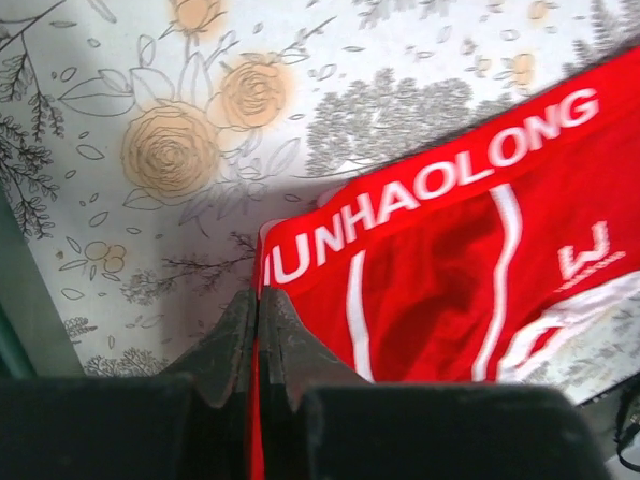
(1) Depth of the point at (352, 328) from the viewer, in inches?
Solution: 10.0 inches
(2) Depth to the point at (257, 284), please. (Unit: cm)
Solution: 21.9 centimeters
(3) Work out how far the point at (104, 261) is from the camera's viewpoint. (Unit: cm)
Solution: 18.8 centimeters
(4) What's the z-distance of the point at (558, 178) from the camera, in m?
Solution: 0.285 meters
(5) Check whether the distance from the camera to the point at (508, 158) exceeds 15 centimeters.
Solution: yes
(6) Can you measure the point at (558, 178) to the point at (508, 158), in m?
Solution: 0.050 meters
